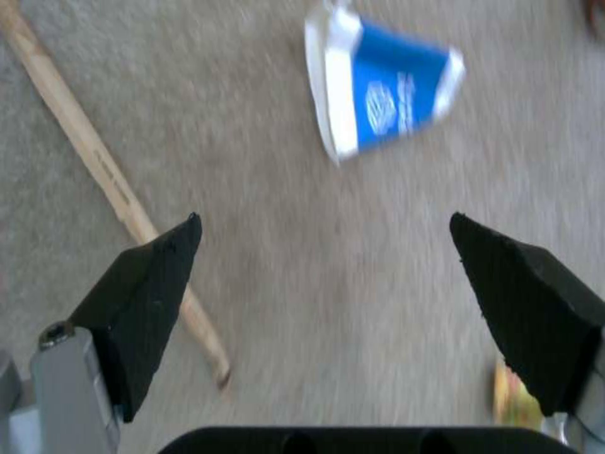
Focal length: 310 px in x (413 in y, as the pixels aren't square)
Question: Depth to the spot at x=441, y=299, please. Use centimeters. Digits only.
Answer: 28.0

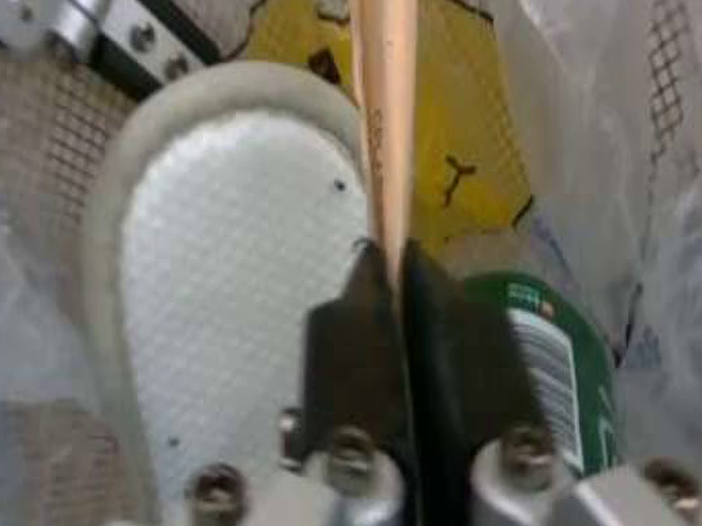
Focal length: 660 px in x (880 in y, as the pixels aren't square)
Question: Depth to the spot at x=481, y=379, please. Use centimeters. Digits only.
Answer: 10.4

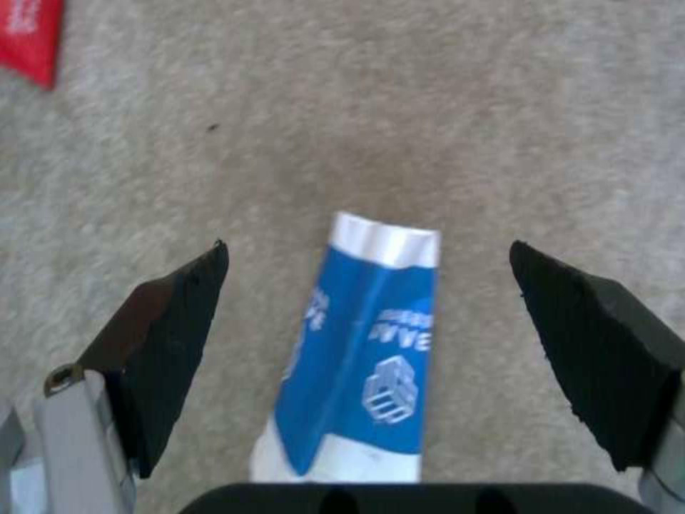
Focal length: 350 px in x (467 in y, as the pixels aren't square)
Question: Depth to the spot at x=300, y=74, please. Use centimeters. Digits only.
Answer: 21.1

